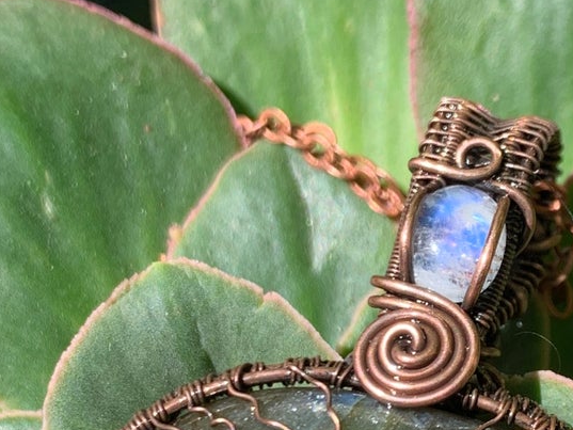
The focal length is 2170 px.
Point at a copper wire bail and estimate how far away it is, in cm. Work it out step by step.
Position in the image: (496, 290)
Opposite edges: (402, 401), (525, 117)
Size in the image = sqrt((525 - 402)^2 + (401 - 117)^2) = 309 px
Physical size: about 2.4 cm
Distance = focal length * physical size / size in the image = 2170 * 2.4 / 309 = 16.9 cm
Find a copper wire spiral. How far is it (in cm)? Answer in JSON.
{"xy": [414, 348], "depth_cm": 16.1}
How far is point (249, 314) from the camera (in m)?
0.179
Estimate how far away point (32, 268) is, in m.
0.189
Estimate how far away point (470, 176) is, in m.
0.165
